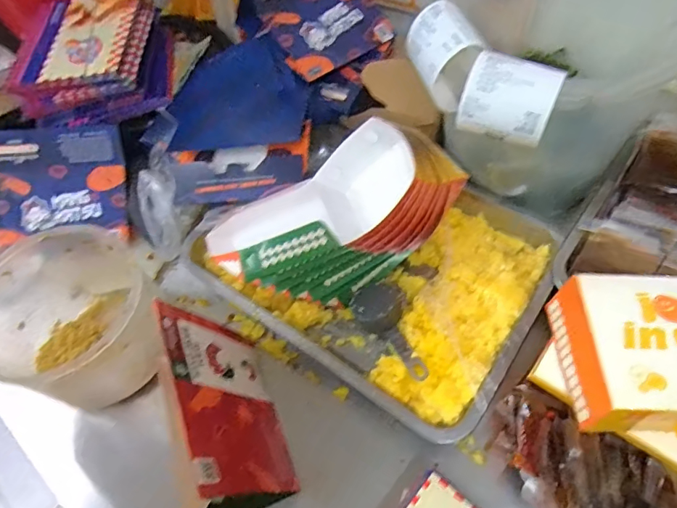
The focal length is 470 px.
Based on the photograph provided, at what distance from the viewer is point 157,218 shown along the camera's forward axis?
61.5 centimetres

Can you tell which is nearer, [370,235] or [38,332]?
[370,235]

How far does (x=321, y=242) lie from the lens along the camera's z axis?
1.641ft

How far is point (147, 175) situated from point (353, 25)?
36.6 centimetres

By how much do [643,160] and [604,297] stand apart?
0.329 m

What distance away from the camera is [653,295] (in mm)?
359

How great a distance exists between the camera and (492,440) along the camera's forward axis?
473 mm

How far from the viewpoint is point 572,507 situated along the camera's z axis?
0.378 meters

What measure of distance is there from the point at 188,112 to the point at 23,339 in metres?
0.350

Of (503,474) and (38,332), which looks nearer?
(503,474)

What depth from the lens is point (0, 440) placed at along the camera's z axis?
1468 millimetres

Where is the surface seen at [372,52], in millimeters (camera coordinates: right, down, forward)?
(52, -305, 708)

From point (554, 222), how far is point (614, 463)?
308 mm

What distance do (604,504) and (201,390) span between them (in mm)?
351

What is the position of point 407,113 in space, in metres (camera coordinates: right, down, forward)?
(0.088, -0.179, 0.594)

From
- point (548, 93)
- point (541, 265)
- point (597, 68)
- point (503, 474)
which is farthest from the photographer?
point (597, 68)

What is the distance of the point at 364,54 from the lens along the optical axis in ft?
2.297

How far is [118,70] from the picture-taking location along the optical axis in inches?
24.65

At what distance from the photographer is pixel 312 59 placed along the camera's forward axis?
65.2 cm

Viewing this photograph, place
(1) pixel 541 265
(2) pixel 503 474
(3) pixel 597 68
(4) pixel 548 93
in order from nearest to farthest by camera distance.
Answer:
1. (4) pixel 548 93
2. (2) pixel 503 474
3. (1) pixel 541 265
4. (3) pixel 597 68

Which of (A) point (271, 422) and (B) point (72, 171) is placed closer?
(A) point (271, 422)

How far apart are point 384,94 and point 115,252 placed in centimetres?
38.5

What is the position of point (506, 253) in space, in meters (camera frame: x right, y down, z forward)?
(0.197, 0.000, 0.544)
